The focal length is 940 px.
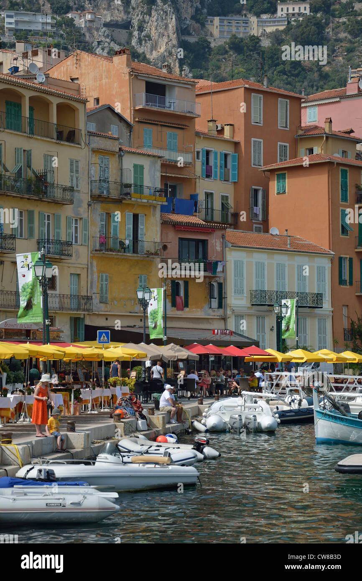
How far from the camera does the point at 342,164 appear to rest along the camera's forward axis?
64.0 metres

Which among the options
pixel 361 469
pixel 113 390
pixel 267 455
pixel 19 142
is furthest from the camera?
pixel 19 142

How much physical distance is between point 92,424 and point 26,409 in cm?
213

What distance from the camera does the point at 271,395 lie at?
37.7 metres

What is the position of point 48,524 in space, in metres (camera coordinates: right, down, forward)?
(-2.38, 4.21, 16.98)

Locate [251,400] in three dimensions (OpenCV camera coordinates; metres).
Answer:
(2.69, 4.24, 36.25)

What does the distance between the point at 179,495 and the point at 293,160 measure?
150 ft

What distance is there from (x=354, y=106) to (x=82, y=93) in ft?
86.3

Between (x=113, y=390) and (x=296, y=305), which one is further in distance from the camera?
(x=296, y=305)

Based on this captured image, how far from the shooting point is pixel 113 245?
51594 millimetres

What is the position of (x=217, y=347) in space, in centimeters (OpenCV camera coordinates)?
(182, 282, 4697)

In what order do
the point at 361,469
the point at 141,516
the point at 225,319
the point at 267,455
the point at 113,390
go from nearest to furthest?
the point at 141,516 → the point at 361,469 → the point at 267,455 → the point at 113,390 → the point at 225,319

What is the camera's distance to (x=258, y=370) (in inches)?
1914

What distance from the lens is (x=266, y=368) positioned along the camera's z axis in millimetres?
55406

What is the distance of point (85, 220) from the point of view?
1999 inches

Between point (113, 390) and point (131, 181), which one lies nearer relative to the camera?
point (113, 390)

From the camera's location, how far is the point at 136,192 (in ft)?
176

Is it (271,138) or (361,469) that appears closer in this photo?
(361,469)

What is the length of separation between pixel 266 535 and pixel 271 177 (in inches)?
1982

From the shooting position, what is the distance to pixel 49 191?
48438 mm

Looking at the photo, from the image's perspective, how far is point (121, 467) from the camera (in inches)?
811

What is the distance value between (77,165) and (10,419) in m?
25.9
